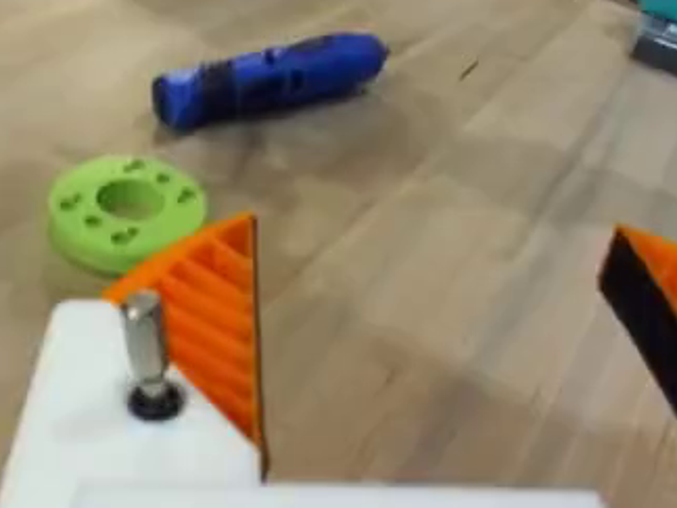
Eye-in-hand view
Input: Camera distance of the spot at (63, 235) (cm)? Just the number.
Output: 38.2
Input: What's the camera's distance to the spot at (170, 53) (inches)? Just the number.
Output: 23.3
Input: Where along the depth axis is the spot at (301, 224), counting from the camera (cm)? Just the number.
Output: 46.3
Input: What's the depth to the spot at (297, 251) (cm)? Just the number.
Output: 44.3
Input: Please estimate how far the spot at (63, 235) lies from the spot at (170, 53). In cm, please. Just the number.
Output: 25.8
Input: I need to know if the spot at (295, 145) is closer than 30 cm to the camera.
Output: No.
